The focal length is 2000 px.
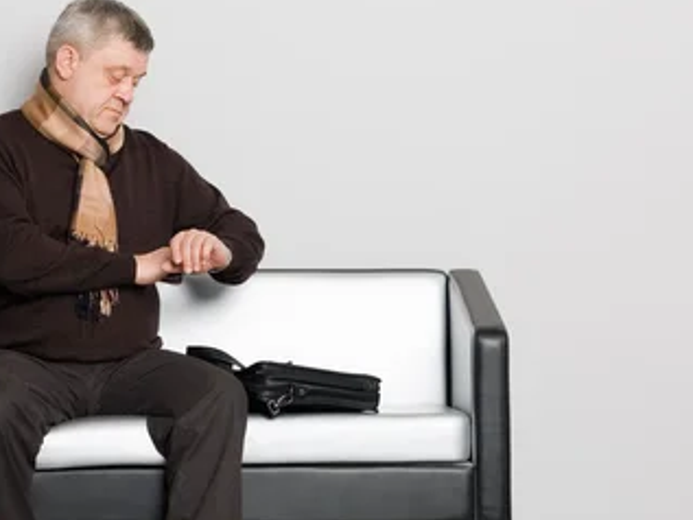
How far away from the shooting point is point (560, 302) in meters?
4.45

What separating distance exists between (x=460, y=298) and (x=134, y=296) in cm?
67

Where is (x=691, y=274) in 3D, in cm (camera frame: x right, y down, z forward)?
(77, 3, 448)

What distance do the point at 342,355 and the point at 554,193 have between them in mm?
622

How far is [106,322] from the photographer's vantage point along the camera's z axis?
12.9ft

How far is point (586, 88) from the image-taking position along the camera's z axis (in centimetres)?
445

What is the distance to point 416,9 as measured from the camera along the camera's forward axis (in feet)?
14.5

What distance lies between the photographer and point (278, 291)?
4.24 metres

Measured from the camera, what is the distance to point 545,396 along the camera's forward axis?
4.44 metres

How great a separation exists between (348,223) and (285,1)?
1.67 ft

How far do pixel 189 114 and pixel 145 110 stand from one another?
0.31 feet

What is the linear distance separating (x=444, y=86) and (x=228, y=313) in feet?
2.33

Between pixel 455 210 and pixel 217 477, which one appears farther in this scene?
pixel 455 210

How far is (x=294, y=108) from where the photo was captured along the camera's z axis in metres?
4.39

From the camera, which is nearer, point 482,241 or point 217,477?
point 217,477

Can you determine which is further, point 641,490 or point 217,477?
point 641,490

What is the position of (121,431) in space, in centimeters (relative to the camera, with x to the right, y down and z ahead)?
(-42, 32, 372)

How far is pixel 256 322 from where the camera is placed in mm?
4232

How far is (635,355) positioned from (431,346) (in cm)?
50

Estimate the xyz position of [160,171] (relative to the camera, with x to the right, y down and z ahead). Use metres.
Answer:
(-0.38, -0.18, 4.12)

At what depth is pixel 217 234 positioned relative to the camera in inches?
160
